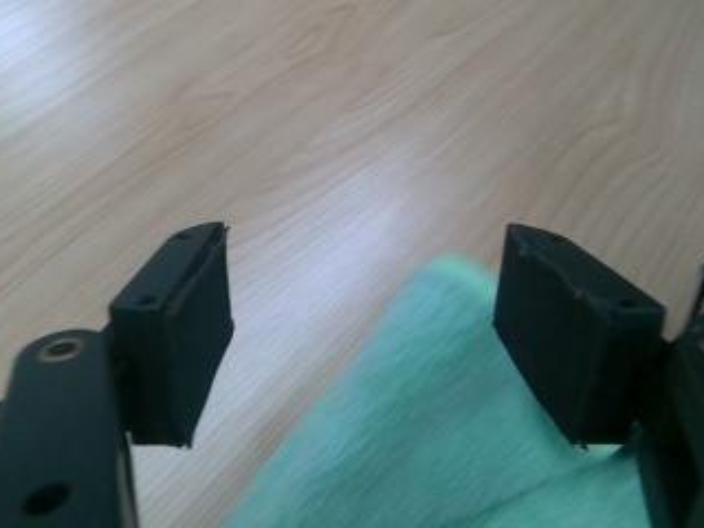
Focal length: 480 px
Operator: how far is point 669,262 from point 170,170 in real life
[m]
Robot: Approximately 0.236 meters.
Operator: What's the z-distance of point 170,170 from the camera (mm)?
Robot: Approximately 214 millimeters.
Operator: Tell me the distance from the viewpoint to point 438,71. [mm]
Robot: Approximately 263 millimeters.
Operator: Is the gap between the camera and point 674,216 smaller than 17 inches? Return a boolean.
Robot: True
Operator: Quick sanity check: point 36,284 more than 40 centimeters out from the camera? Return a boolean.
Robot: False
